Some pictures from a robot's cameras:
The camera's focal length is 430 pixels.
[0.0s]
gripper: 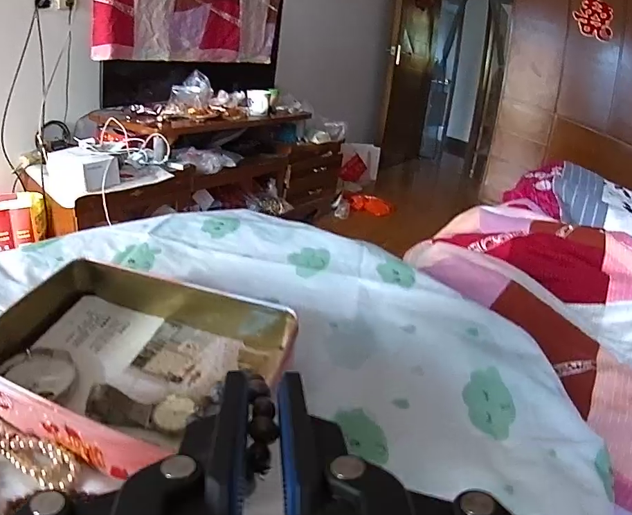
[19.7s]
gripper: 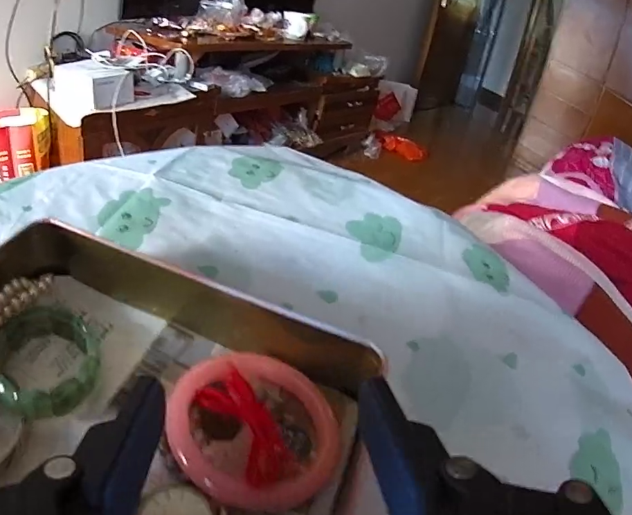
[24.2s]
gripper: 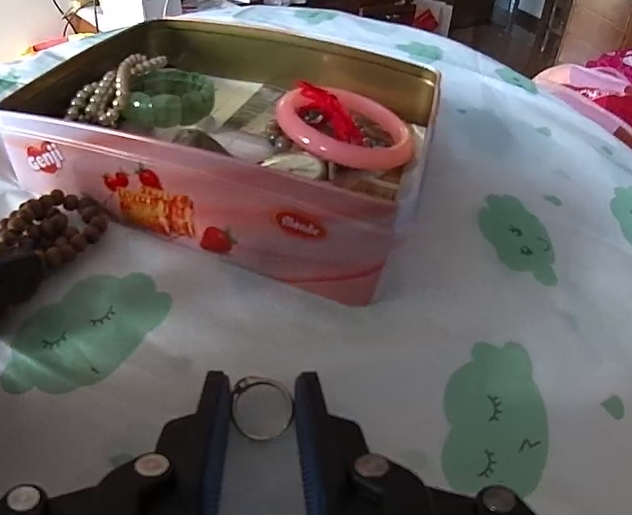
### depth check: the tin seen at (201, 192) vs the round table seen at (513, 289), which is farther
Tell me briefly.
My answer is the round table.

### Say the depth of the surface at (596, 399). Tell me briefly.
0.4 feet.

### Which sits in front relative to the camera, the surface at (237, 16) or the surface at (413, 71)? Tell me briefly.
It looks like the surface at (413, 71) is nearer.

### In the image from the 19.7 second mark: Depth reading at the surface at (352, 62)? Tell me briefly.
Close to 5.6 feet.

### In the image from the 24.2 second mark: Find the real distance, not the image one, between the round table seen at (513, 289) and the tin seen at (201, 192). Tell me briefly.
My estimate is 0.4 feet.

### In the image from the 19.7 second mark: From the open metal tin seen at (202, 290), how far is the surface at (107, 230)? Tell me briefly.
My estimate is 0.4 feet.

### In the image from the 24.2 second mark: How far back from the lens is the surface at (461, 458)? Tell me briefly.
It's 0.4 feet away.

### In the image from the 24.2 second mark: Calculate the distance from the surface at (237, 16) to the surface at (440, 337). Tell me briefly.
They're about 1.2 feet apart.

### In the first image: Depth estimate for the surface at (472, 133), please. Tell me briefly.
That's 14.7 feet.

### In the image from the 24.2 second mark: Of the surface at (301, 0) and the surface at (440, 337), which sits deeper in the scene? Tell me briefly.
The surface at (301, 0) is farther.

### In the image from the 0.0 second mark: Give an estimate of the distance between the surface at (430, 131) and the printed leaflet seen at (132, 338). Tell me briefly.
Straight line: 13.8 feet.

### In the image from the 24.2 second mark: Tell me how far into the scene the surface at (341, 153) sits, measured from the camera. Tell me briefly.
Maybe 0.7 feet.

